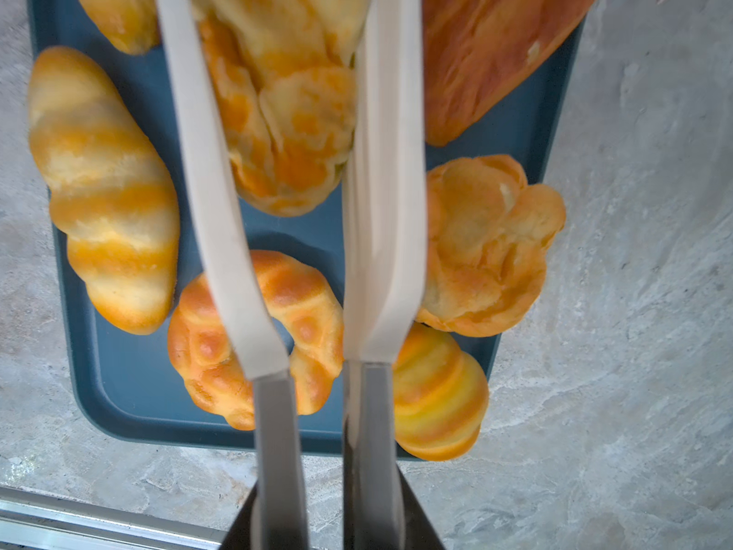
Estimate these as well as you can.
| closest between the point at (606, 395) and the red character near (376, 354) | no red character in view |
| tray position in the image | (128, 381) |
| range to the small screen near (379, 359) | small screen not found |
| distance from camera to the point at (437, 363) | 178 mm |
